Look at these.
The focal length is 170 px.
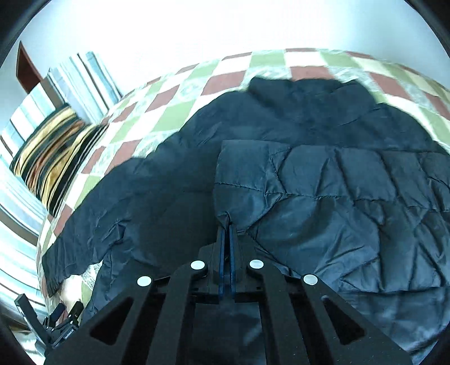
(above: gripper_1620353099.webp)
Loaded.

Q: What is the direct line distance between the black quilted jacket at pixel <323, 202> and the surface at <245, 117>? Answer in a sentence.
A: The distance from the black quilted jacket at pixel <323, 202> to the surface at <245, 117> is 14.7 centimeters.
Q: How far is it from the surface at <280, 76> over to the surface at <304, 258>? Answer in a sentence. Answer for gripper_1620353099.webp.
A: A straight line from the surface at <280, 76> to the surface at <304, 258> would be 34.3 centimeters long.
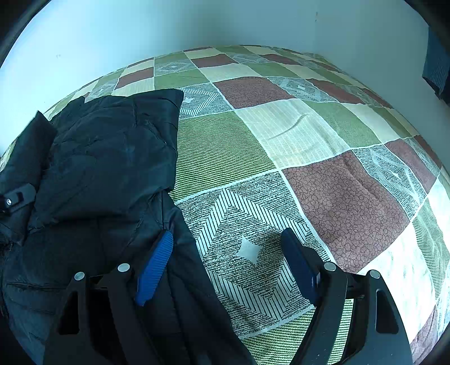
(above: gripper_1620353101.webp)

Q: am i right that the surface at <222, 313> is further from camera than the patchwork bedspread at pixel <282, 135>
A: No.
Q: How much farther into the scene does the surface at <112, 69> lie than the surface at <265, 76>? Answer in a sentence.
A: The depth offset of the surface at <112, 69> relative to the surface at <265, 76> is 14.1 centimeters.
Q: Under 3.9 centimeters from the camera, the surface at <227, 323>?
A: No.
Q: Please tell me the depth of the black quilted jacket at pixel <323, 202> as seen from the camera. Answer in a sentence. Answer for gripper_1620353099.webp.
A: Along the camera's viewing axis, the black quilted jacket at pixel <323, 202> is 12.3 centimeters out.
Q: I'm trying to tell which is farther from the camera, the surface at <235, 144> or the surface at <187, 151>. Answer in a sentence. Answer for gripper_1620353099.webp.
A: Of the surface at <235, 144> and the surface at <187, 151>, the one with the larger depth is the surface at <187, 151>.
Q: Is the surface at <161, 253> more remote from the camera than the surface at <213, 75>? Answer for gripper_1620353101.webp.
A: No.
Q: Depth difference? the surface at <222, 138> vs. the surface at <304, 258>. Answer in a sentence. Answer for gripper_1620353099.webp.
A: Relative to the surface at <304, 258>, the surface at <222, 138> is further back by 10.2 centimeters.
